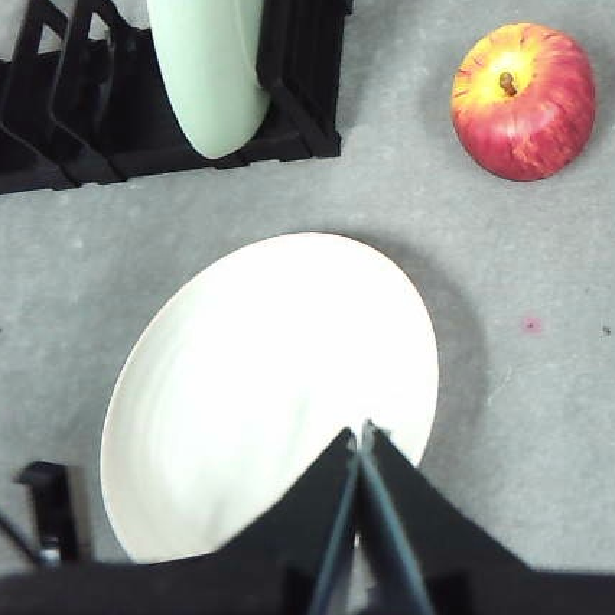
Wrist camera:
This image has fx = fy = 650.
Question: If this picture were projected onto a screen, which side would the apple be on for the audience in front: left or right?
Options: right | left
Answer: right

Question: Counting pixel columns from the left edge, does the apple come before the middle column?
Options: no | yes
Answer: no

